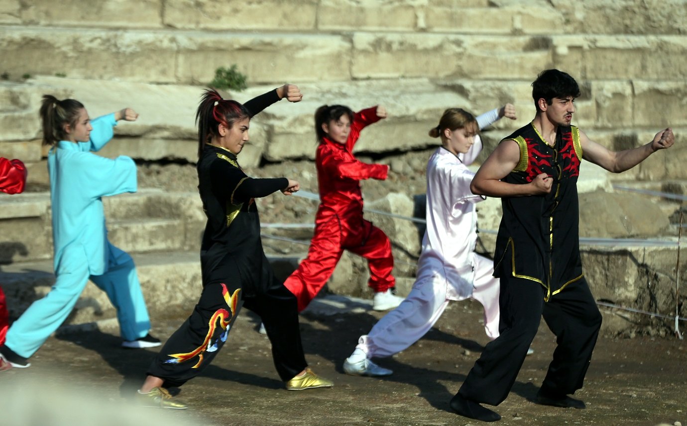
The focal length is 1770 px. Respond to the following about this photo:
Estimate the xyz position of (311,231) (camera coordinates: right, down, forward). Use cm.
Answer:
(-29, 16, 1585)

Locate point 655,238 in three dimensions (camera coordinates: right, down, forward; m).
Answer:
(2.44, 0.20, 13.87)

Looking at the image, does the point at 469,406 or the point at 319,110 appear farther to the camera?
the point at 319,110

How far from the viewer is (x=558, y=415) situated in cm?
877

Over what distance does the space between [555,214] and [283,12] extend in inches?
489

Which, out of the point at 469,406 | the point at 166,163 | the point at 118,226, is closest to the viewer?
the point at 469,406

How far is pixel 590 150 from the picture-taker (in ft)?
29.1

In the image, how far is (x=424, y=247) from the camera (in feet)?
35.8

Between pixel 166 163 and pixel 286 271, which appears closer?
pixel 286 271

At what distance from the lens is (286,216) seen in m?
16.7

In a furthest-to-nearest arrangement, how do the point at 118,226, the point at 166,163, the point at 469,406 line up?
the point at 166,163, the point at 118,226, the point at 469,406

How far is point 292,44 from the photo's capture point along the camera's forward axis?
63.9ft

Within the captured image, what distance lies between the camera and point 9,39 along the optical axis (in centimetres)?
1675

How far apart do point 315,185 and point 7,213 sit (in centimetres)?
476

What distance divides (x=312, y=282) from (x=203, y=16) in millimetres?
8284

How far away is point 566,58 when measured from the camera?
21234mm

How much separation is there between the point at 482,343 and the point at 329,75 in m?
8.08

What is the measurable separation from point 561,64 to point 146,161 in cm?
641

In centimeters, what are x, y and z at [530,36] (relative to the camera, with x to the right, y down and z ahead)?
(231, -218, 2183)

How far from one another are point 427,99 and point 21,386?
9.88 meters

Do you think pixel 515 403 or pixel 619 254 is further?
pixel 619 254

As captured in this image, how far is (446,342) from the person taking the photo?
12.4 meters

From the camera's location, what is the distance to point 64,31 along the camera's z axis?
17.7 metres
